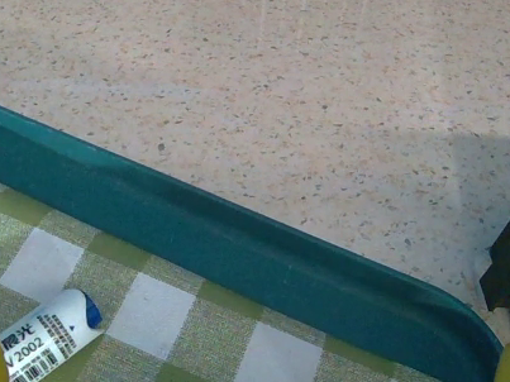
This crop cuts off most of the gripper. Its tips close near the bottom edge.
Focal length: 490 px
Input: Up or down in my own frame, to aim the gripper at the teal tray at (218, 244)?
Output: Down
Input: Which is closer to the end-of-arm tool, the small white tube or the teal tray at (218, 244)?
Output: The small white tube
